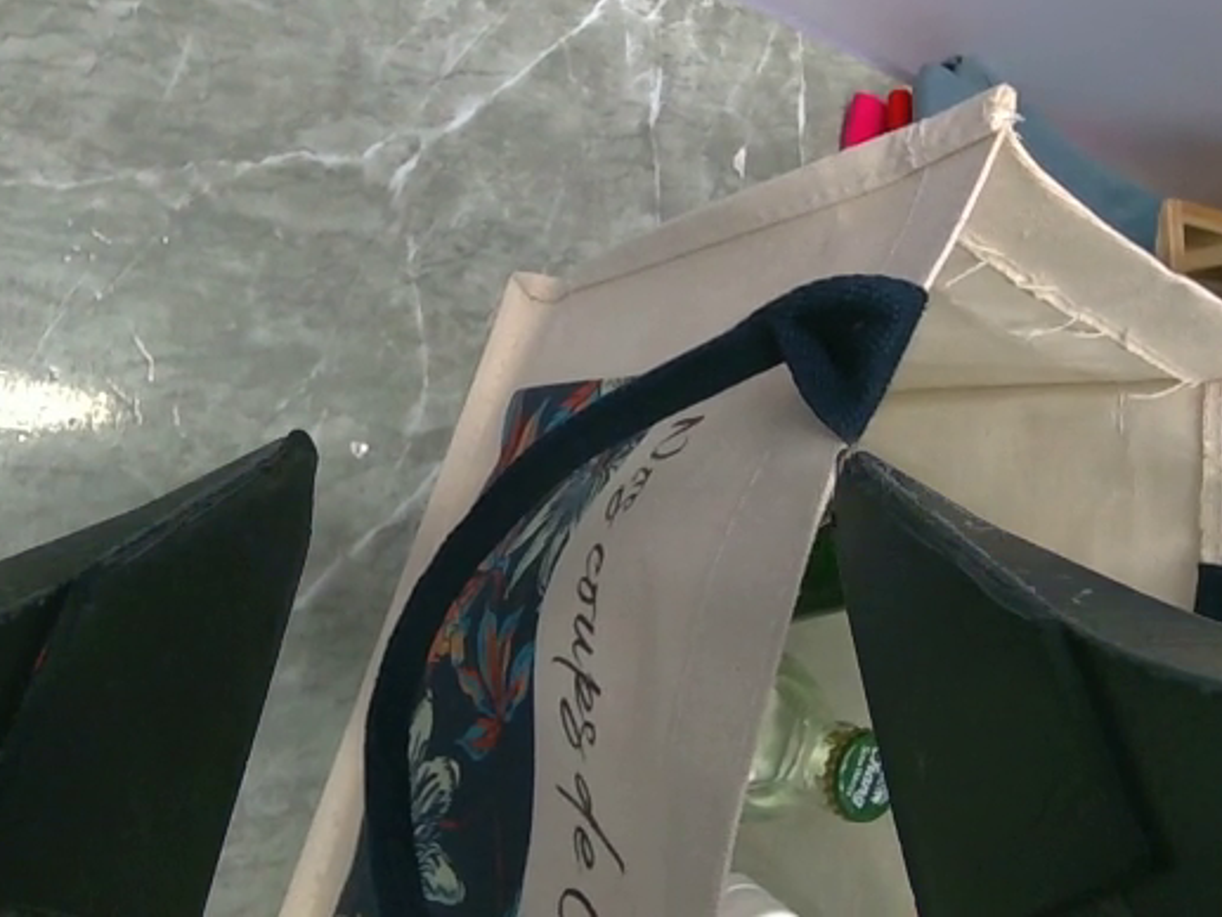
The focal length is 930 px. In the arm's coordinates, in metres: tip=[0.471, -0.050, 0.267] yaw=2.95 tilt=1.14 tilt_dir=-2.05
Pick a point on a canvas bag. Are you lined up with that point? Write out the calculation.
Canvas bag: at (1079, 395)
Going straight down, the gripper lands at: (257, 491)
Offset right in the image ≈ 0.217 m
Offset up in the image ≈ 0.034 m
Image right, in the arm's axes = (cos(yaw), sin(yaw)) = (cos(2.95), sin(2.95)) = (-0.982, 0.190)
Image up, in the arm's axes = (-sin(yaw), cos(yaw)) = (-0.190, -0.982)
Move = offset right · image right + offset up · image up = 0.217 · (-0.982, 0.190) + 0.034 · (-0.190, -0.982) = (-0.220, 0.008) m
Target = tip + move = (0.471, -0.050) + (-0.220, 0.008) = (0.251, -0.042) m
Distance to move = √((-0.220)² + 0.008²) = 0.220 m
Lined up (within 0.02 m)? 0.220 ≥ 0.02, so no
